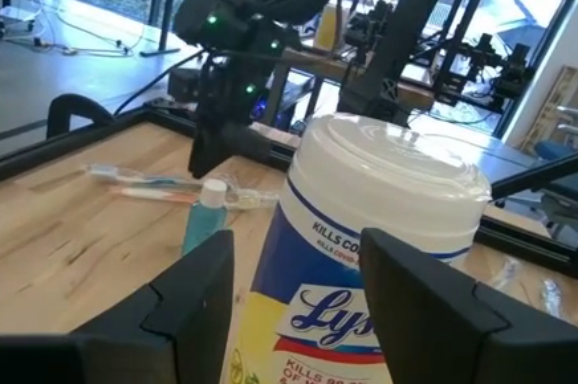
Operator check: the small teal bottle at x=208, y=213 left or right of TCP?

left

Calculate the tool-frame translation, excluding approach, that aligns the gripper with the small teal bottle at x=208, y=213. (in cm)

6.2 to the left and 12.1 down

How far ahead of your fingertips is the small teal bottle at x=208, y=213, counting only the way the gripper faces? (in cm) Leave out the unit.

27.1

